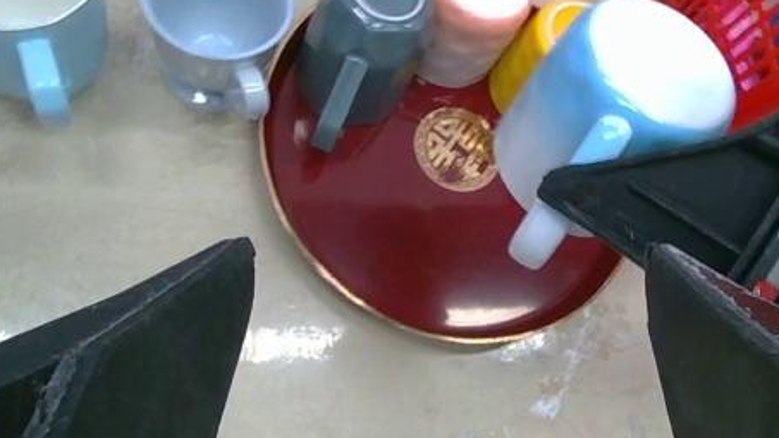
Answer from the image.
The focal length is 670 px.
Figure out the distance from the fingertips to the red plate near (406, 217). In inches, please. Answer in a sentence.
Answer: Distance is 13.4 inches.
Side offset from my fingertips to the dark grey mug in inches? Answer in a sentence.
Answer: It's 2.4 inches to the left.
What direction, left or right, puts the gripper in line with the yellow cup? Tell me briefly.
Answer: Right, I think.
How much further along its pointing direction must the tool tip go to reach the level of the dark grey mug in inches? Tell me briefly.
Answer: 9.6 inches ahead.
